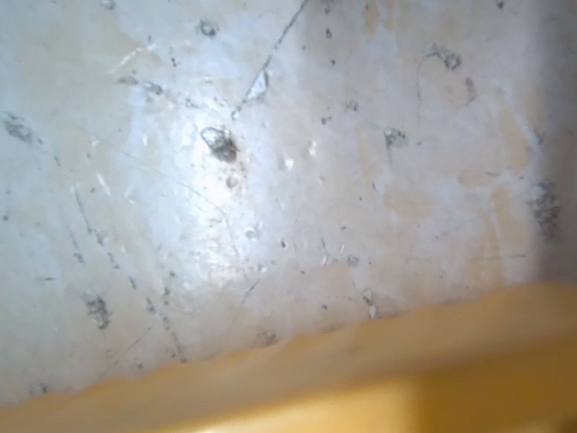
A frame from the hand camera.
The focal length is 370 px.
Q1. is the spot at (x=40, y=87) nearer to camera compared to the spot at (x=572, y=55)
A1. No

Q2. Of the spot at (x=40, y=26) and the spot at (x=495, y=81), which sits deeper in the scene? Answer in a sentence.
A2. The spot at (x=40, y=26) lies farther out.

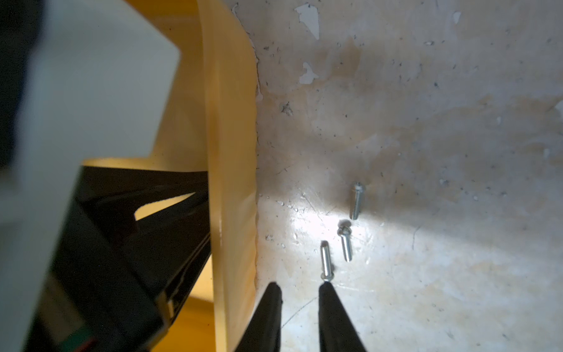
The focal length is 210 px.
Q3. is the spot at (x=188, y=125) nearer to camera compared to the spot at (x=411, y=112)
A3. No

Q4. Of the spot at (x=324, y=275) and the spot at (x=374, y=76), which sits deeper in the scene? Answer in a sentence.
A4. The spot at (x=324, y=275) lies farther out.

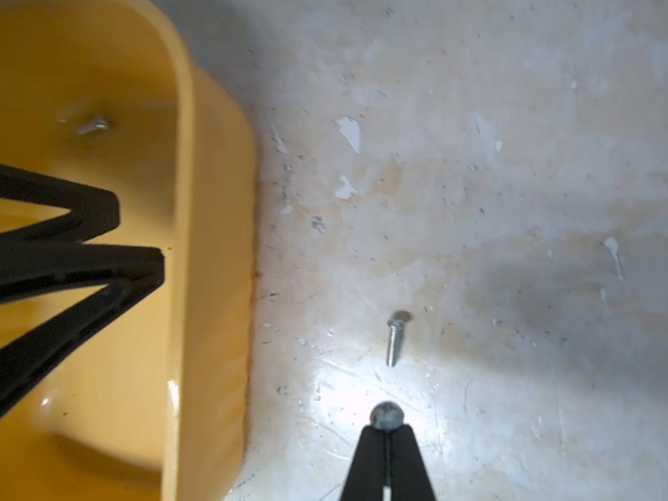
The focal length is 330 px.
Q5. is the spot at (x=193, y=125) nearer to camera compared to the spot at (x=436, y=82)
A5. Yes

